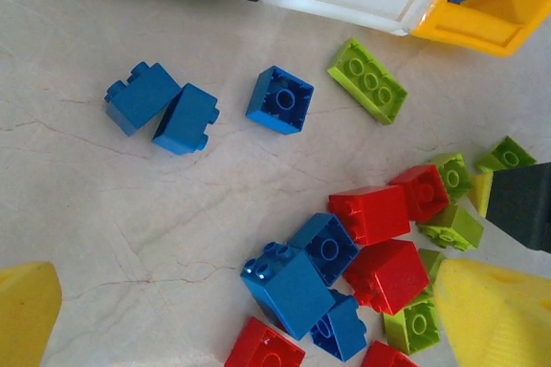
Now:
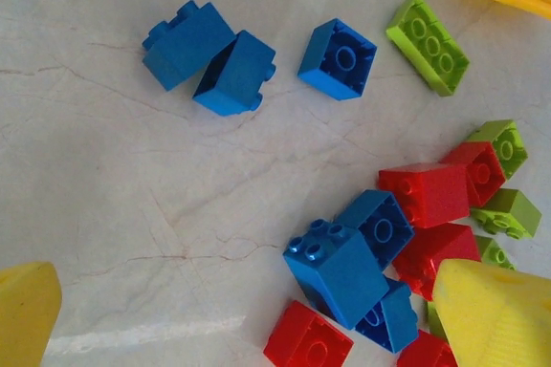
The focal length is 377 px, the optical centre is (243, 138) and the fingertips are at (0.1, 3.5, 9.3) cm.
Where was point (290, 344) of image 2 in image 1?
[245, 357]
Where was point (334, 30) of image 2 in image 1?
[273, 75]
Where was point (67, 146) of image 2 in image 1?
[41, 189]
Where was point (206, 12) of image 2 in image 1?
[154, 71]
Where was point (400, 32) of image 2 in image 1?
[338, 72]
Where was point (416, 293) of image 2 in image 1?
[366, 305]
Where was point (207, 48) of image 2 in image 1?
[156, 100]
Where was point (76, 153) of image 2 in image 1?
[49, 194]
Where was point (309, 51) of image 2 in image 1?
[255, 93]
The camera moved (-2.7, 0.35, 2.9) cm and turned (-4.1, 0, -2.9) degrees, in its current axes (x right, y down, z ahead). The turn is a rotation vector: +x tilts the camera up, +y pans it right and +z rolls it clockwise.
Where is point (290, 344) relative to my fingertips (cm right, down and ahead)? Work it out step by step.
Match in image 1: (245, 357)
Lens distortion: small
Corrected for the turn = (245, 357) rotated by (4.1, 0, 2.9) degrees = (235, 322)
Parallax in x = 235 - 290 = -55 px
Pixels from centre = 235 - 243 = -8 px
Depth = (focal length * move right - pixels from centre * move ahead) / parallax = (377 * (-2.7) - (-8) * 2.9) / (-55) = (-1017.9 - (-23.2)) / (-55) = -994.7 / (-55) = 18.1 cm
Right of the camera = (x - centre x) * depth / focal length = (290 - 243) * 18.1 / 377 = 2.3 cm
Down from the camera = (y - centre y) * depth / focal length = (344 - 138) * 18.1 / 377 = 9.9 cm
From the fingertips = (right, down, depth) - fingertips = (2.3, 9.9, 18.1) - (0.1, 3.5, 9.3) = (2.2, 6.4, 8.8) cm
Would the fingertips close on that exact spot? no
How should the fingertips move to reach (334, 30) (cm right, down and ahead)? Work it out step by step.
Match in image 1: (273, 75)
Lens distortion: small
Corrected for the turn = (273, 75) rotated by (4.1, 0, 2.9) degrees = (277, 49)
Parallax in x = 277 - 334 = -57 px
Pixels from centre = 277 - 243 = 34 px
Depth = (focal length * move right - pixels from centre * move ahead) / parallax = (377 * (-2.7) - 34 * 2.9) / (-57) = (-1017.9 - 98.6) / (-57) = -1116.5 / (-57) = 19.6 cm
Right of the camera = (x - centre x) * depth / focal length = (334 - 243) * 19.6 / 377 = 4.7 cm
Down from the camera = (y - centre y) * depth / focal length = (30 - 138) * 19.6 / 377 = -5.6 cm
From the fingertips = (right, down, depth) - fingertips = (4.7, -5.6, 19.6) - (0.1, 3.5, 9.3) = (4.6, -9.1, 10.3) cm
Would the fingertips close on that exact spot? no
